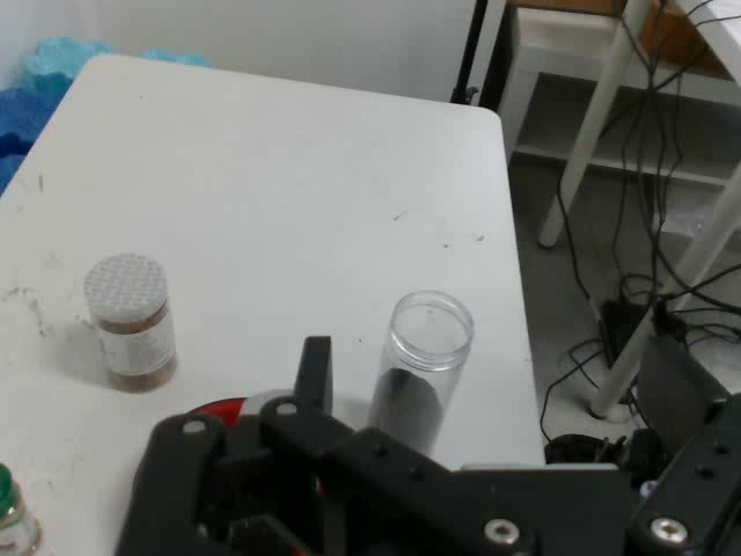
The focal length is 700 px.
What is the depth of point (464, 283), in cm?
79.1
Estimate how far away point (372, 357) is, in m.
0.708
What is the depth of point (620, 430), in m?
1.339
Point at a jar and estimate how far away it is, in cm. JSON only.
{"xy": [127, 284], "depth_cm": 58.2}
